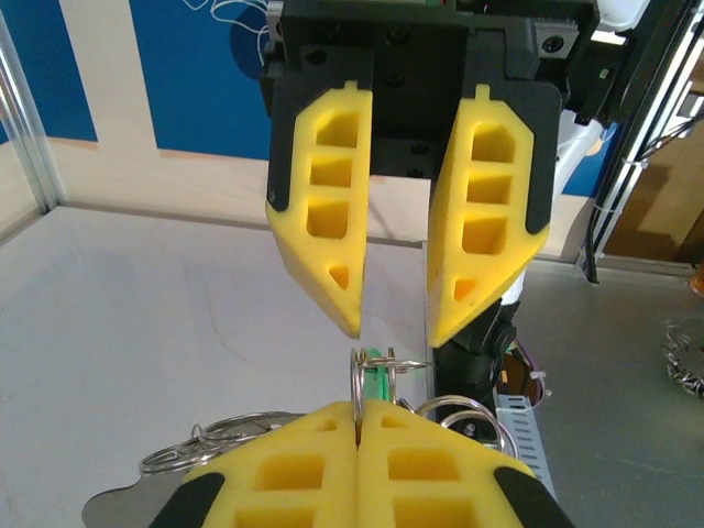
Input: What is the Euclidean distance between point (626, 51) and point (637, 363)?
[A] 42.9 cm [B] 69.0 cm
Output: [A] 42.9 cm
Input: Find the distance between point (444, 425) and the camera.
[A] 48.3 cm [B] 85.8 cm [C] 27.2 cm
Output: [A] 48.3 cm
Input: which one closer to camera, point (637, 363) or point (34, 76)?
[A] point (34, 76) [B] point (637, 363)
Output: [B] point (637, 363)
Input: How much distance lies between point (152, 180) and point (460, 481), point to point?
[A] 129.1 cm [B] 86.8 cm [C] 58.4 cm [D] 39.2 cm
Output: [B] 86.8 cm
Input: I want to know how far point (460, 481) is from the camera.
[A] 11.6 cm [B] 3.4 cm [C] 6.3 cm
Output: [C] 6.3 cm
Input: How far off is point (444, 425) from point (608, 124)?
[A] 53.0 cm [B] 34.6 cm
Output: [B] 34.6 cm
